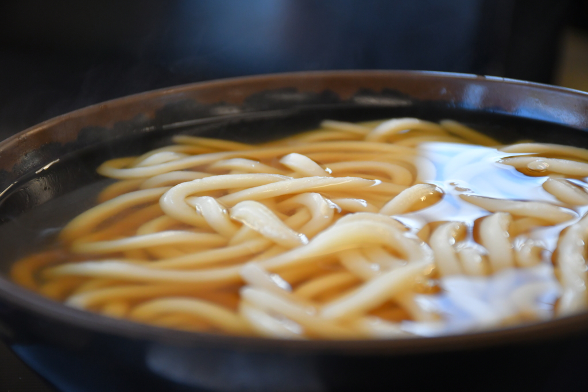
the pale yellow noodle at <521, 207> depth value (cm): 25.0
